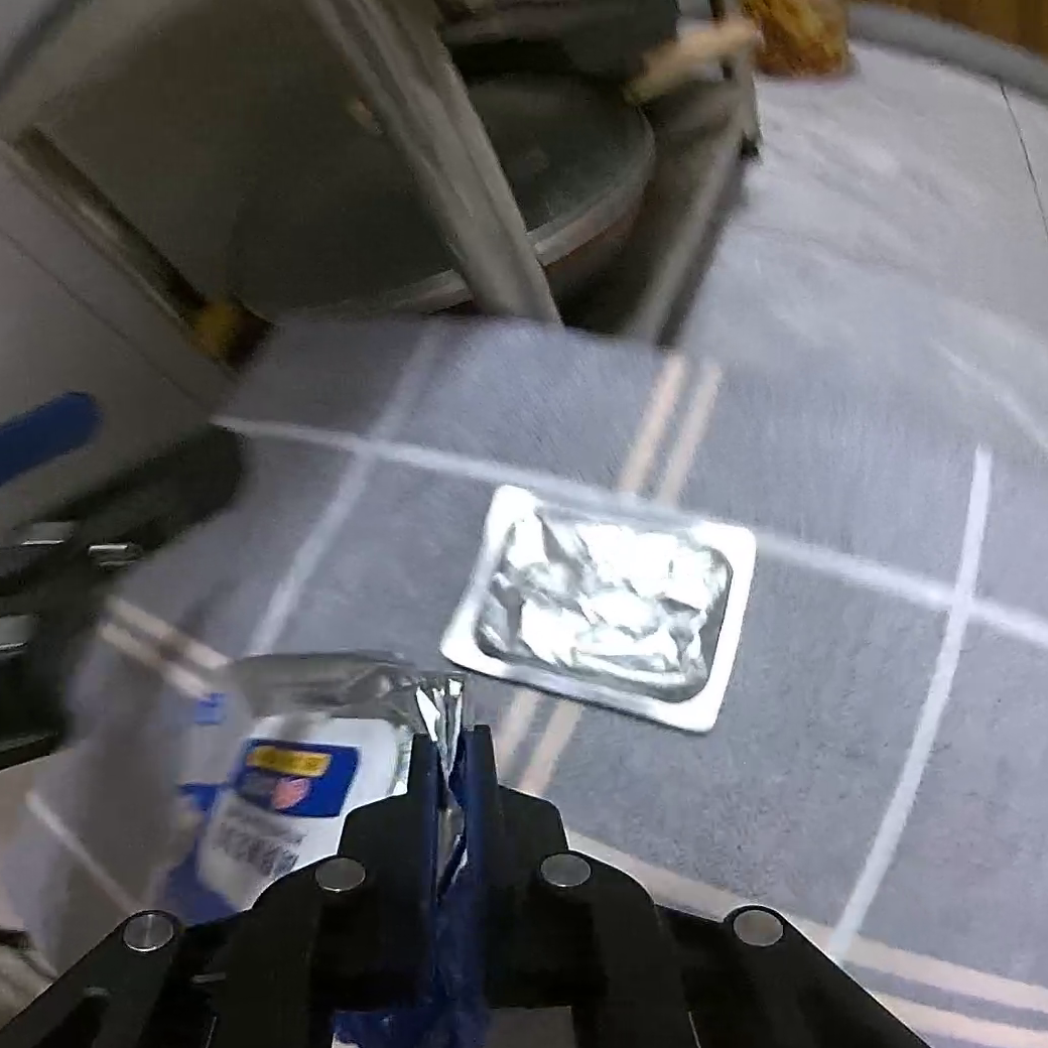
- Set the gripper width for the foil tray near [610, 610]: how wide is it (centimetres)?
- 6.8 centimetres
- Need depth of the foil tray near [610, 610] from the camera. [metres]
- 0.201 metres
